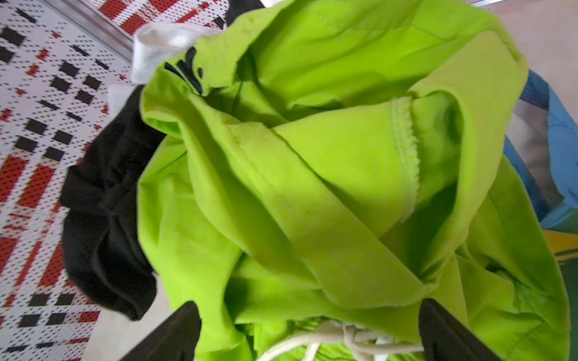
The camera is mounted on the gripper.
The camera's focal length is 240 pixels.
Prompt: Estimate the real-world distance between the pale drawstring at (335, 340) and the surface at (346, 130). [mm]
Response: Roughly 99 millimeters

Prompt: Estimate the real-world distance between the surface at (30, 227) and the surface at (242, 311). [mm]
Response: Roughly 518 millimeters

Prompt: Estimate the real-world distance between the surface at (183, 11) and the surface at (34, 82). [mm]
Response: Roughly 272 millimeters

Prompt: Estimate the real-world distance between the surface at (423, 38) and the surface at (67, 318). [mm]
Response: Roughly 687 millimeters

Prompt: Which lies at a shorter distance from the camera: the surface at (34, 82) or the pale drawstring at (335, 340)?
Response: The pale drawstring at (335, 340)

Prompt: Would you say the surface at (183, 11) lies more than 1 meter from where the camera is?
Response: No

